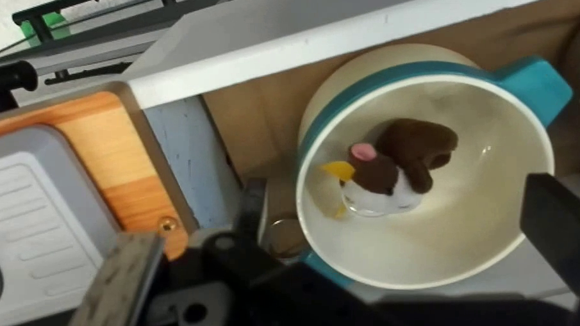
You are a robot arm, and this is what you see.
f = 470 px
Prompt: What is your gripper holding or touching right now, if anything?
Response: Nothing, as far as can be seen

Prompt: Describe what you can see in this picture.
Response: A brown and white plush toy with a yellow part and a pink part lies inside a cream-coloured pot with a teal rim and handle, with dark gripper parts in the foreground and a wooden-framed grey item to the left.

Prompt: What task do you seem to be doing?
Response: Possibly moving a plush toy into or out of a pot

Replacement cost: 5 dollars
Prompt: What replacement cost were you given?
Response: 5 dollars

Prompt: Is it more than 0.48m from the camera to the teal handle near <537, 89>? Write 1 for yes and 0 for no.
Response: 0

